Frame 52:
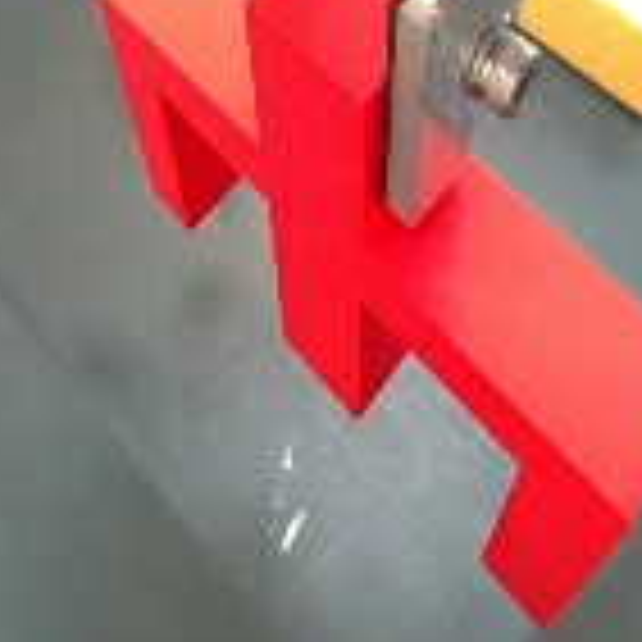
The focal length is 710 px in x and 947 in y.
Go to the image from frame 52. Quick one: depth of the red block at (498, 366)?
about 134 millimetres
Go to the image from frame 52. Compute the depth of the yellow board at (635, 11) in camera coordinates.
about 449 millimetres
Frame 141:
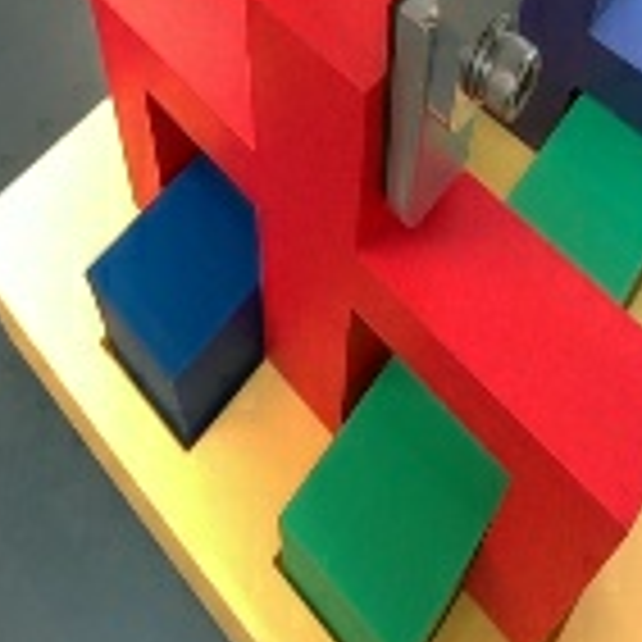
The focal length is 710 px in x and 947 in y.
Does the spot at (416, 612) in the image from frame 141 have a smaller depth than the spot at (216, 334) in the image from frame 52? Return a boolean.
true
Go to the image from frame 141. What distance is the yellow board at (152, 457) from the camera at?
about 198 millimetres
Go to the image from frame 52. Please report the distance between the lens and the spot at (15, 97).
about 486 millimetres
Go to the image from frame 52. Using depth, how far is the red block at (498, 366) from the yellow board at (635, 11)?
about 390 millimetres
